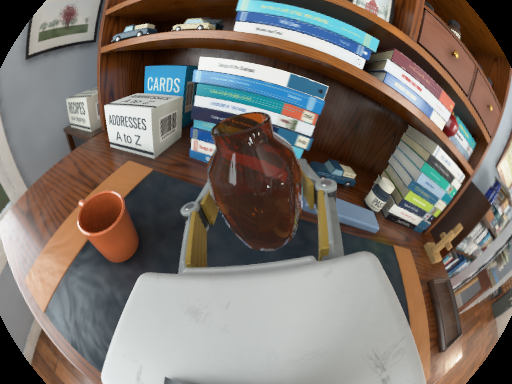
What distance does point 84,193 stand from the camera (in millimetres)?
216

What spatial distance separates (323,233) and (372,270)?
0.042 metres

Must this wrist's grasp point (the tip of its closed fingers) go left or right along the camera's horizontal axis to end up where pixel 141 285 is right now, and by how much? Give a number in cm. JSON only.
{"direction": "left", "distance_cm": 4.7}

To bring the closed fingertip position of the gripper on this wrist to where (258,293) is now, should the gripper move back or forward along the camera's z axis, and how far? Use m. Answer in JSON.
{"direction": "back", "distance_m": 0.128}

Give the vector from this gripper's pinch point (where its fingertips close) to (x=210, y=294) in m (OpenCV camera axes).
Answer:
(-0.016, 0.041, -0.127)

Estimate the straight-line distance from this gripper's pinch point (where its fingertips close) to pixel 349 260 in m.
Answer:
0.133

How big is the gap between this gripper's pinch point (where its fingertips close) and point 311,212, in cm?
19.2

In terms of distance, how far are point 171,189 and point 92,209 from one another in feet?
0.491

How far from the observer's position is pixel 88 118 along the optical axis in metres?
0.369

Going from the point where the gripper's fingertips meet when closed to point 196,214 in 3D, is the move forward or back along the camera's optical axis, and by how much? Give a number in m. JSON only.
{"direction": "back", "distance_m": 0.047}

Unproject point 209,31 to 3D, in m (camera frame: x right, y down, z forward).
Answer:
(-0.086, -0.295, 0.208)

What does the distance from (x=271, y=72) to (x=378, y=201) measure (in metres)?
0.383

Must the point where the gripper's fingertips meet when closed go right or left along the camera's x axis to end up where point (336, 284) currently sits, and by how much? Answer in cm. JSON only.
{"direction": "right", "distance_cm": 2.1}

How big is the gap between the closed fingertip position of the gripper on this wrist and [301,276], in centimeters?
13.1

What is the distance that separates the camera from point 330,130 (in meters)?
0.530

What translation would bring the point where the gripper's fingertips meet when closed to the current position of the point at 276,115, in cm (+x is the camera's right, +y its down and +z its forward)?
(3.4, -12.6, 10.7)

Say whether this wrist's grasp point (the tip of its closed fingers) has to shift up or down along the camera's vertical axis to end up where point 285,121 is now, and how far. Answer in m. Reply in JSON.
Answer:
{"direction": "up", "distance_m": 0.116}

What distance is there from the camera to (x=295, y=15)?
17.1cm

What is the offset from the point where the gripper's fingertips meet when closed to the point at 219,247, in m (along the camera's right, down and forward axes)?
(-0.053, 0.086, 0.053)

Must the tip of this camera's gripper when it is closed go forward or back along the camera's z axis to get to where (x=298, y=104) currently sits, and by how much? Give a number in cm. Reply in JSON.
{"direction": "forward", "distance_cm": 8.3}
